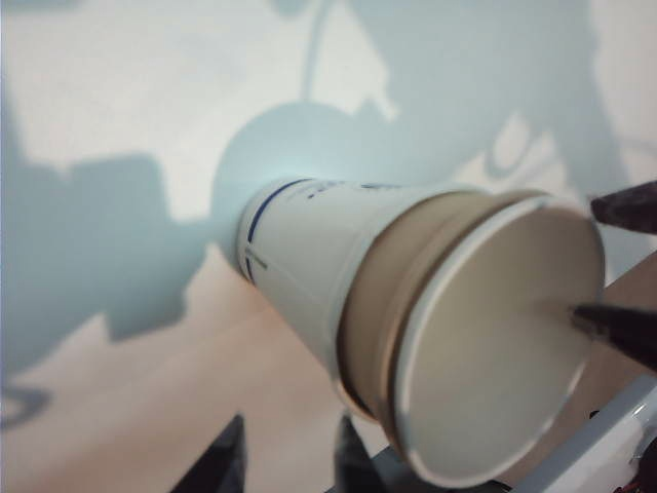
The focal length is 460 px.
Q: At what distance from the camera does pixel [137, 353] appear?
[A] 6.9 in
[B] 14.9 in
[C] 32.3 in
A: [A] 6.9 in
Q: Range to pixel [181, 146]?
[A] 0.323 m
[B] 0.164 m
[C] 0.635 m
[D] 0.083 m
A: [B] 0.164 m
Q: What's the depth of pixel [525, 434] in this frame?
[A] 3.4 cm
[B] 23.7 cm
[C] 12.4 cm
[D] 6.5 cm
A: [C] 12.4 cm
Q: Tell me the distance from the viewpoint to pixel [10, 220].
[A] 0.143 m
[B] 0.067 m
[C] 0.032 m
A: [A] 0.143 m
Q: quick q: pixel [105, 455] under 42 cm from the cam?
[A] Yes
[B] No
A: [A] Yes
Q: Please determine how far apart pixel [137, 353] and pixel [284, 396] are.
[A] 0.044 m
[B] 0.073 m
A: [B] 0.073 m
